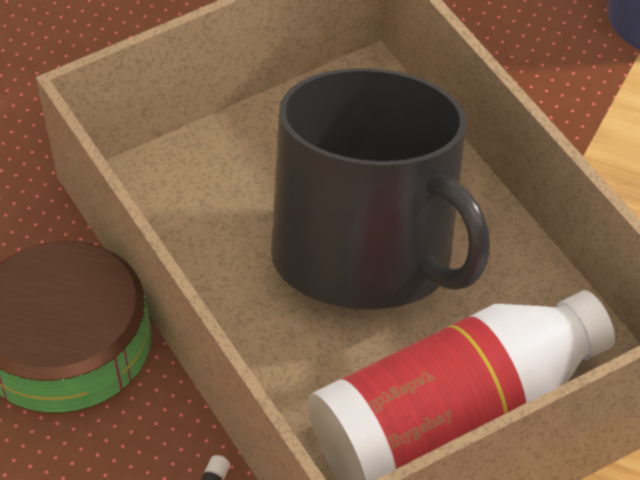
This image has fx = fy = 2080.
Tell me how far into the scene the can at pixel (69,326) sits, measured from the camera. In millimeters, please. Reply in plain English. In this image, the depth of the can at pixel (69,326) is roughly 985 millimetres.
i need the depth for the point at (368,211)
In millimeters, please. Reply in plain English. Relative to the camera, the point at (368,211) sits at a depth of 961 millimetres.
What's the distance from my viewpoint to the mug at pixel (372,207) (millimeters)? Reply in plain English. In this image, the depth of the mug at pixel (372,207) is roughly 959 millimetres.
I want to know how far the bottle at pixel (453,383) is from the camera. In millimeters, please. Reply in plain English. The distance between the camera and the bottle at pixel (453,383) comes out to 927 millimetres.
